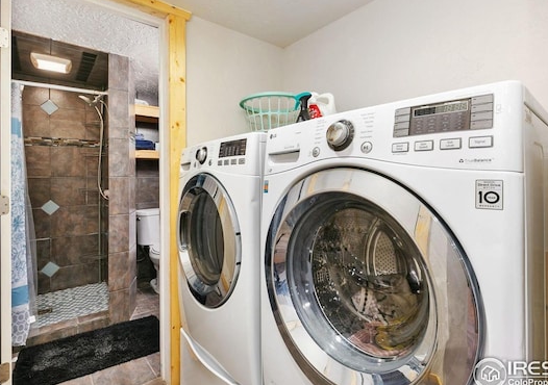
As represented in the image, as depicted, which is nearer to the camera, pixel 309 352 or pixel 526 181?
pixel 526 181

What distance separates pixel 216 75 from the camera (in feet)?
5.81

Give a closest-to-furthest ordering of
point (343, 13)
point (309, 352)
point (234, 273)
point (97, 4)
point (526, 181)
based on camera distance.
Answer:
point (526, 181) → point (309, 352) → point (234, 273) → point (97, 4) → point (343, 13)

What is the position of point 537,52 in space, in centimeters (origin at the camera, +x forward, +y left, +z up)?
(108, -96, 51)

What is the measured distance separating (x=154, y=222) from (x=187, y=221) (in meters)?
1.68

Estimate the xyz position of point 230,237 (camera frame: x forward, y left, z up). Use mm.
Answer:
(1086, 162, -167)

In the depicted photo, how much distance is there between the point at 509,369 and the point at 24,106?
11.6ft

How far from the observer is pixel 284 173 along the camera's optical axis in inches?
35.1

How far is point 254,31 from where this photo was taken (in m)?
1.87

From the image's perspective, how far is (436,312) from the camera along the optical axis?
615mm

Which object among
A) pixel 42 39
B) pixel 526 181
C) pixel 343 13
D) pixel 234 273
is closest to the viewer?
pixel 526 181

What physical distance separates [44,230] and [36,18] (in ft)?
6.09

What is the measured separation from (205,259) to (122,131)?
1.63 m

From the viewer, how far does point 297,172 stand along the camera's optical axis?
2.79ft

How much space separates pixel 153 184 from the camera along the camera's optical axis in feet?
10.6

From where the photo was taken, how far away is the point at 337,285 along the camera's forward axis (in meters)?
0.90

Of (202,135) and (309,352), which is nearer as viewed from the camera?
(309,352)

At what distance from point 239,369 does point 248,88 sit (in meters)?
1.58

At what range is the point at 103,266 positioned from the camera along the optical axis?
300cm

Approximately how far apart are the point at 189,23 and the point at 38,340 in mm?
2365

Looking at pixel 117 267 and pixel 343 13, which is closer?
pixel 343 13

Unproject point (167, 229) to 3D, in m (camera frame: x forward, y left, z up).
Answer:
(1.60, 0.59, -0.20)

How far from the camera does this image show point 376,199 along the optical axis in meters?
0.67
